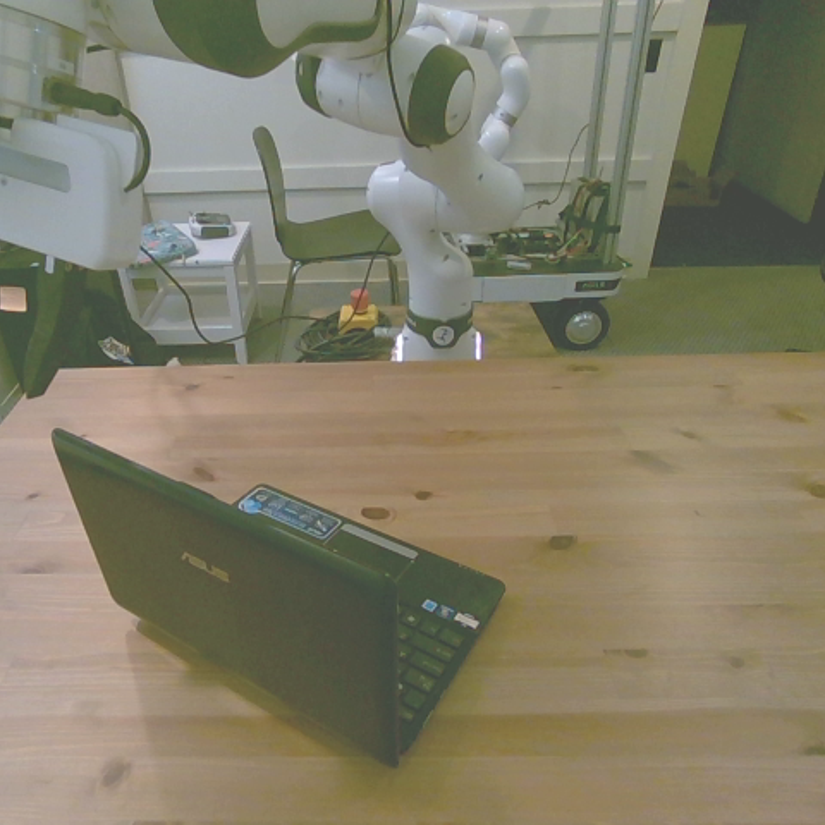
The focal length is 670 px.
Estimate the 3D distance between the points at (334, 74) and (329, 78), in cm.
0.8
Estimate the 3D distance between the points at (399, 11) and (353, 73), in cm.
8.6
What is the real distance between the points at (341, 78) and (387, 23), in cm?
9.8
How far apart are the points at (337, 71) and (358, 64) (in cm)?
3.0
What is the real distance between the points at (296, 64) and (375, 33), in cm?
14.8
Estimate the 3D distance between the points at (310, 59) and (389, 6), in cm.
14.0
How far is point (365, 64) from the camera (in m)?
0.728
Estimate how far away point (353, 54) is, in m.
0.715
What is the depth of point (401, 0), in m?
0.667
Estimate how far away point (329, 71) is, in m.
0.757
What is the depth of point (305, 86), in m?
0.786
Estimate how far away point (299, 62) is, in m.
0.773
